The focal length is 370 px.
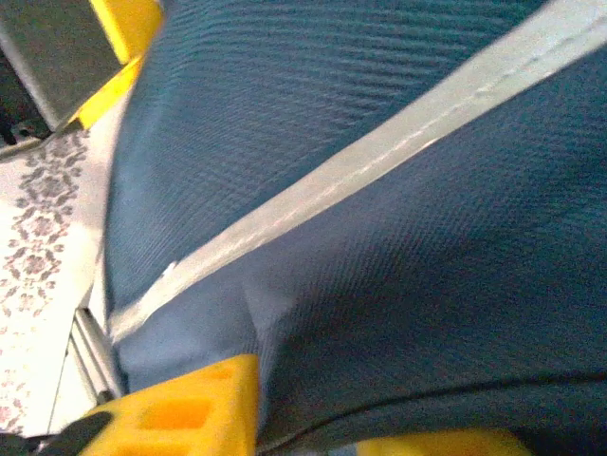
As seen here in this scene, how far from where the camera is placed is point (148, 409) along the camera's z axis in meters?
0.066

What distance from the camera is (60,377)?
1.976ft

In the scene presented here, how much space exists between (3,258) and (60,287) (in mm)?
86

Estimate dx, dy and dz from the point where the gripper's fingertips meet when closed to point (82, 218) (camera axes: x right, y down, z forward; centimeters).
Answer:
(-34.6, -5.6, 48.3)

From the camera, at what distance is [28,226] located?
0.536 m

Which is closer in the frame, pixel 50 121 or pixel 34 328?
pixel 50 121

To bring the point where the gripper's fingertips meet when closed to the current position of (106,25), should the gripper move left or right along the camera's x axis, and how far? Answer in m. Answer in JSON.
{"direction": "left", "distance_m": 0.077}

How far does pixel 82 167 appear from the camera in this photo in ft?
1.843

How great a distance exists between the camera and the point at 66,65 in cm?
14.1

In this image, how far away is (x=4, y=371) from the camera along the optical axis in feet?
1.815

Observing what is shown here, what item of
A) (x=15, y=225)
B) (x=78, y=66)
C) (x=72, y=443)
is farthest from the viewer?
(x=15, y=225)

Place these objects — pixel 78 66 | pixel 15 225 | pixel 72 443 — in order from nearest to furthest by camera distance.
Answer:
pixel 72 443 → pixel 78 66 → pixel 15 225

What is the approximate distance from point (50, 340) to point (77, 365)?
83mm

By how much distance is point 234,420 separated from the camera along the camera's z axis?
63 millimetres

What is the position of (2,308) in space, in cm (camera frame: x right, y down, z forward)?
(-43.8, 11.1, 53.6)

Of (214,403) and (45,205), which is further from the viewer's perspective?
(45,205)

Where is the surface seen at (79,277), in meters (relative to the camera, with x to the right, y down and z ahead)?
(-0.360, 0.073, 0.593)

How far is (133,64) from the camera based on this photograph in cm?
15.2

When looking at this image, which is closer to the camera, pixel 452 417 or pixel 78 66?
pixel 452 417

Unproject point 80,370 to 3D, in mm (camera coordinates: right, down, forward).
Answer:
(-323, 199, 533)

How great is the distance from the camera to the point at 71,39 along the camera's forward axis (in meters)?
0.139

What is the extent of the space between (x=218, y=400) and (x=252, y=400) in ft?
0.036

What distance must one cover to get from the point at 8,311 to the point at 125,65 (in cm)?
56.3

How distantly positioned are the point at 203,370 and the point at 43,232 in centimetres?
59.4

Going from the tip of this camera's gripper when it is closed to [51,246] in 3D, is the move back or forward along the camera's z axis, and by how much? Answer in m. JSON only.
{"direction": "forward", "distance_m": 0.466}

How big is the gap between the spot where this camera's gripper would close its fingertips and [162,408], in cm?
3.6
